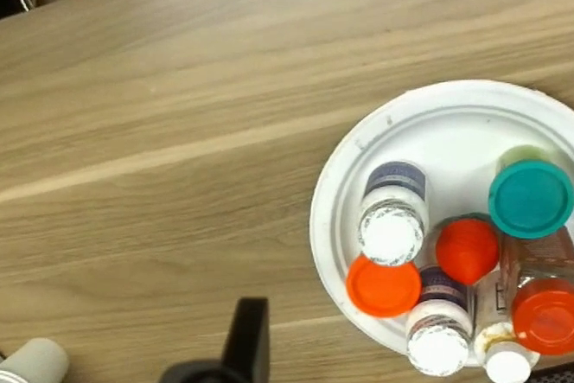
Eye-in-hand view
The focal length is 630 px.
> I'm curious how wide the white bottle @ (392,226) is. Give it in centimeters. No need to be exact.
Around 4 centimeters, I'd say.
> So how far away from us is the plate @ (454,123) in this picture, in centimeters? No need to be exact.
Looks like 43 centimeters.
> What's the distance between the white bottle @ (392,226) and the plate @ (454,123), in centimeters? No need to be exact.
Roughly 10 centimeters in a straight line.
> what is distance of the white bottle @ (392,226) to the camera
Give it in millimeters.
The depth is 378 millimeters.
